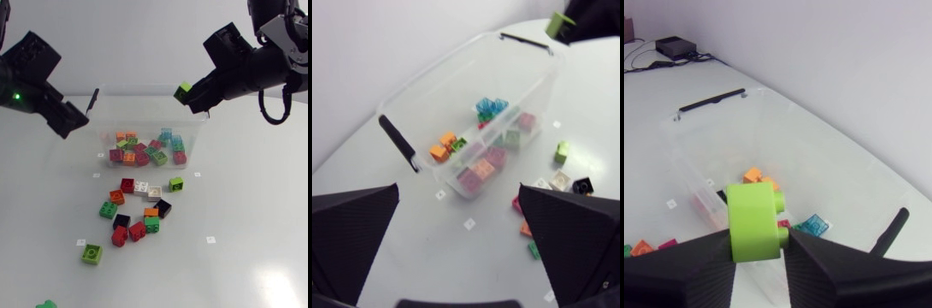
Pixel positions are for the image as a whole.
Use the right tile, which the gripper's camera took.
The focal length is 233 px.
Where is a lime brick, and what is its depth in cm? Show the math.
Position in the image: (754, 220)
Endpoints: (753, 181), (761, 260)
Span in pixels = √((761 − 753)² + (260 − 181)²) = 79 px
True span ≈ 3.3 cm
Depth = focal length × true span ÷ span in pixels = 233 × 3.3 ÷ 79 = 9.7 cm
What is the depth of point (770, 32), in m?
0.627
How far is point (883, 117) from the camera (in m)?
0.503
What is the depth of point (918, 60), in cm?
37.0
